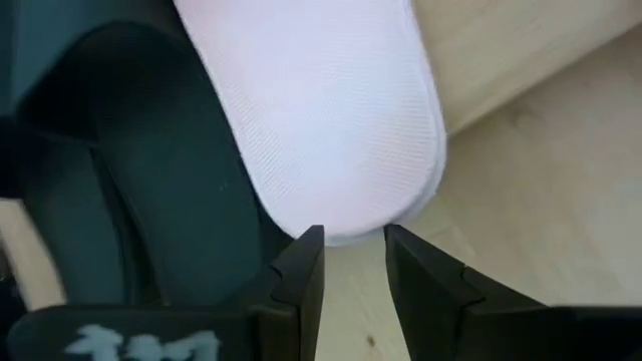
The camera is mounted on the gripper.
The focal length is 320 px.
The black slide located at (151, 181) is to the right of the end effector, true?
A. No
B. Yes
A. No
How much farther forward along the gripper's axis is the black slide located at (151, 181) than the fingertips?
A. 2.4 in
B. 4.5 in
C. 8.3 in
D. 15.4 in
A. 2.4 in
